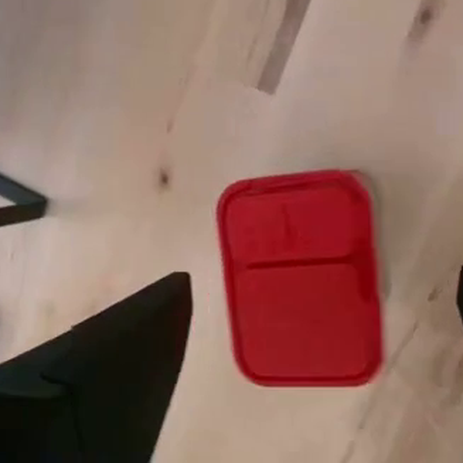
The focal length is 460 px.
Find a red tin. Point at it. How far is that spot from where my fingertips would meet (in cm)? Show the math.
Where the fingertips would meet: pixel (323, 292), depth ≈ 11.0 cm
Red tin: pixel (299, 278), depth ≈ 13.7 cm
Forward = object depth - fingertip depth = 13.7 - 11.0 = 2.7 cm
Right of the fingertips ≈ -0.5 cm
Down from the fingertips ≈ 0.0 cm
Straight-line distance = √(forward² + right² + down²) = √(2.7² + (-0.5)² + 0.0²) = 2.7 cm
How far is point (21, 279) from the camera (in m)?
0.26
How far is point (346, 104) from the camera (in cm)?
20.9
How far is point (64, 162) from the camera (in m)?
0.25
